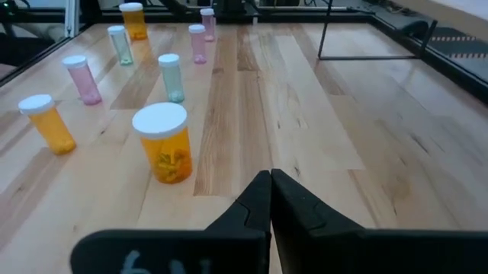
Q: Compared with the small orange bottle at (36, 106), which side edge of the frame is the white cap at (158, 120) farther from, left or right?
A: Left
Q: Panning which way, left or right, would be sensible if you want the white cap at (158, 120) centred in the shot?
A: Left
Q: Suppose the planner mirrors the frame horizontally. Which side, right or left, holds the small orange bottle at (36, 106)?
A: Right
